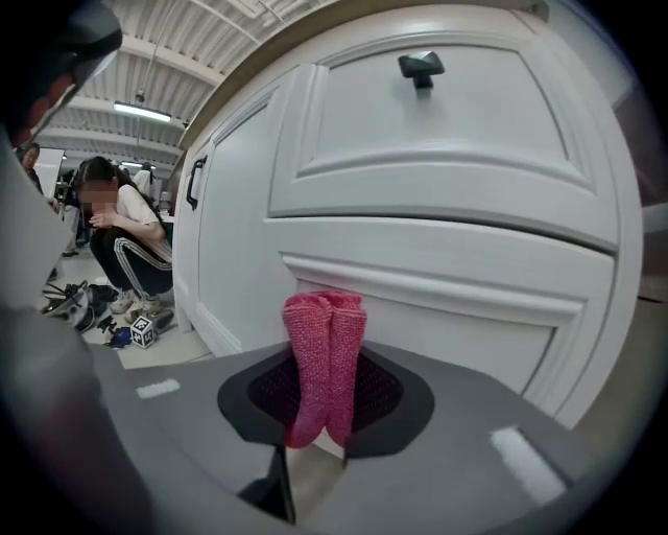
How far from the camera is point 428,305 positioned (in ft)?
0.297

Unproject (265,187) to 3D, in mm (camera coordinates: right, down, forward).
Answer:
(-71, -81, 150)

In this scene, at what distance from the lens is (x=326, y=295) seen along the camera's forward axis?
0.090 meters

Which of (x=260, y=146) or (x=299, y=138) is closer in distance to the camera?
(x=299, y=138)

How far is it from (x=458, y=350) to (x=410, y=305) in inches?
1.87

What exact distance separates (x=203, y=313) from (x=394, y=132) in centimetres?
42.5

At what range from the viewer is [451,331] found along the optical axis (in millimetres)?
85

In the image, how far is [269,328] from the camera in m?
0.161

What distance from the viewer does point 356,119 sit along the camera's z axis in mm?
102

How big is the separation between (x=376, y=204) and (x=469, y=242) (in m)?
0.063

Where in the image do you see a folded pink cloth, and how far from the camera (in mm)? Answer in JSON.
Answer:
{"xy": [326, 359], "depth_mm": 75}

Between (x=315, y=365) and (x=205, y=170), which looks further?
(x=205, y=170)

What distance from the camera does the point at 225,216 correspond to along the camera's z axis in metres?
0.201

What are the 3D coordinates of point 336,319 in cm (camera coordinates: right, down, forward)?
(0.2, 2.8, 7.9)

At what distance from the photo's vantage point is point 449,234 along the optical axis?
0.258ft

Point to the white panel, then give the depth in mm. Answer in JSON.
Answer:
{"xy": [439, 251], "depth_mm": 82}

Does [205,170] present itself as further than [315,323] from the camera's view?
Yes

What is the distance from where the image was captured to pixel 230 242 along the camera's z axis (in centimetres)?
19.4

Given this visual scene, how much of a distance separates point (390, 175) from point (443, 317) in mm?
100
